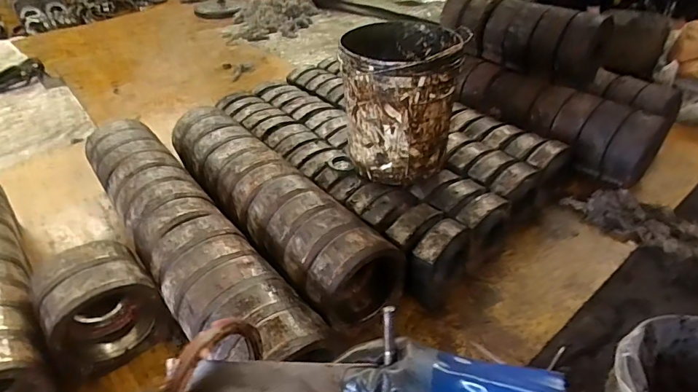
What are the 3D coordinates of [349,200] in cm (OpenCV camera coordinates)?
(0.1, 1.1, 117.6)

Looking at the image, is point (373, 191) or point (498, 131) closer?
point (373, 191)

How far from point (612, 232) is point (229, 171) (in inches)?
46.23

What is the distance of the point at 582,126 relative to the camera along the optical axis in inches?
55.45

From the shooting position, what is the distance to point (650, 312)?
1.153 metres

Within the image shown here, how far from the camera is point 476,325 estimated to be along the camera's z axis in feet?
3.520

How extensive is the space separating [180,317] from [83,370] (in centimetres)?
25.3

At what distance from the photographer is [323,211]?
3.354 feet

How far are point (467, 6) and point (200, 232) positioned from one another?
4.062ft

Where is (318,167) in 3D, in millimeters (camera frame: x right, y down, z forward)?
(-91, -83, 1280)

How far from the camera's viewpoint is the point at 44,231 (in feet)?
4.582

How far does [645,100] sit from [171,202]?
1.624 metres

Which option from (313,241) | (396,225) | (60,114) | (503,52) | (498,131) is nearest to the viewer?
(313,241)

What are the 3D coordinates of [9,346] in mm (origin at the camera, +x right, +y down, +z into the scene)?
(-646, 286, 825)

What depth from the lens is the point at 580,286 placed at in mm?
1156

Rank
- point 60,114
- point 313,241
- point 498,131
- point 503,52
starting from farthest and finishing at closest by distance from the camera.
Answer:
point 60,114, point 503,52, point 498,131, point 313,241

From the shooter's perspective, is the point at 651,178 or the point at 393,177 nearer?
the point at 393,177

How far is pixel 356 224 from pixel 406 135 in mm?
252

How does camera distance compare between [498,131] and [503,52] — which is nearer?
[498,131]

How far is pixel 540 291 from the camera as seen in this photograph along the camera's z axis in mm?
1154

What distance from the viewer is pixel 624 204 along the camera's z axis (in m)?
1.344

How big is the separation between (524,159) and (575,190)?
406 mm

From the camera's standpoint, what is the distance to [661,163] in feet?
5.919
